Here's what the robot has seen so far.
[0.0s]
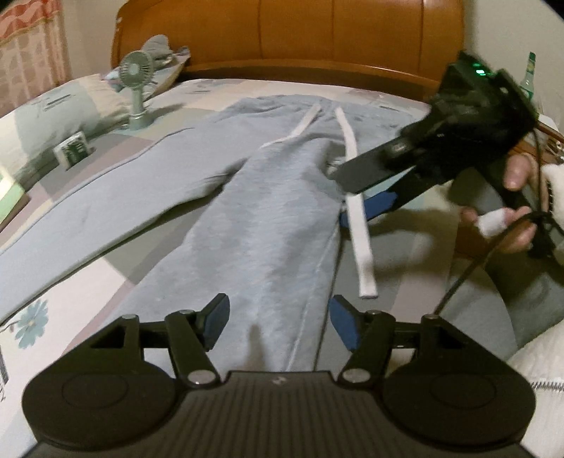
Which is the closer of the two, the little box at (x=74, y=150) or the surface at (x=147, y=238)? surface at (x=147, y=238)
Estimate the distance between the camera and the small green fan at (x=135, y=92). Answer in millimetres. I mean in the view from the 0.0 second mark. 505
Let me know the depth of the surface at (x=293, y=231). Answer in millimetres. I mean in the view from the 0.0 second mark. 218
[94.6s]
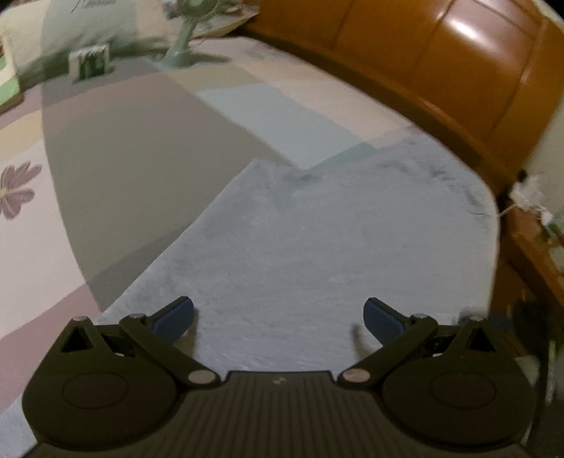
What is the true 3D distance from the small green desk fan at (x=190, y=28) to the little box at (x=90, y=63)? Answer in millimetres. 213
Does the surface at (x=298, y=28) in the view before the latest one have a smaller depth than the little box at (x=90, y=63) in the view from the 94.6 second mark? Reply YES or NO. NO
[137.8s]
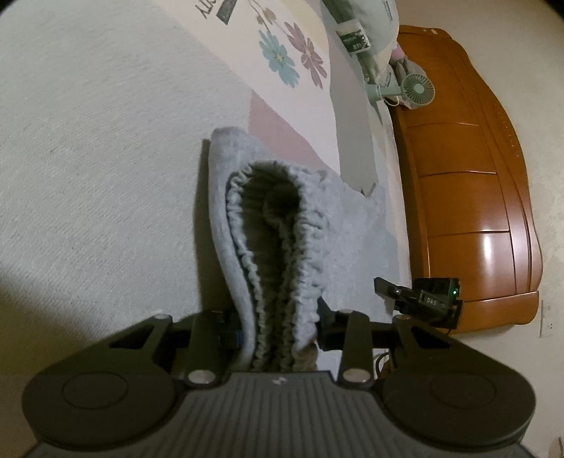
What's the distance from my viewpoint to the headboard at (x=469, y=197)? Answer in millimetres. 835
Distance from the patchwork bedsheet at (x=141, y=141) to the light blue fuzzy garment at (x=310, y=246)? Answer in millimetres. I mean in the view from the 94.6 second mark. 217
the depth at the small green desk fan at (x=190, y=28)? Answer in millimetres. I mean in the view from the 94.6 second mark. 384
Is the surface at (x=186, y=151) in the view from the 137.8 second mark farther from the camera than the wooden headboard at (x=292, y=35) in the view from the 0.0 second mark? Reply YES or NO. NO
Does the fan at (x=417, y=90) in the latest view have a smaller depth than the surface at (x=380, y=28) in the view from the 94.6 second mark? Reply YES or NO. NO
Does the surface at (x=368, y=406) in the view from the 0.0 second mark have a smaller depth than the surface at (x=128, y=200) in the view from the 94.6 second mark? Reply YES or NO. YES
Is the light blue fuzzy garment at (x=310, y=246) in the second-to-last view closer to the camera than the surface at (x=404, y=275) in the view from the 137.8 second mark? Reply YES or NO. YES
